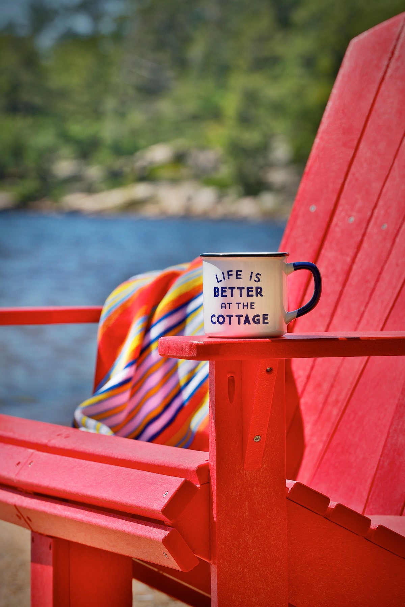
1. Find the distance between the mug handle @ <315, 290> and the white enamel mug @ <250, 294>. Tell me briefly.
Looks like 0.08 m.
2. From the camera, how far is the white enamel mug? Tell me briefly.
The camera is 0.95 m from the white enamel mug.
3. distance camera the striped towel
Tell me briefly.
I'd estimate 1.60 m.
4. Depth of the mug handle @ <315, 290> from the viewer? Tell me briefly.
0.99 m from the camera.
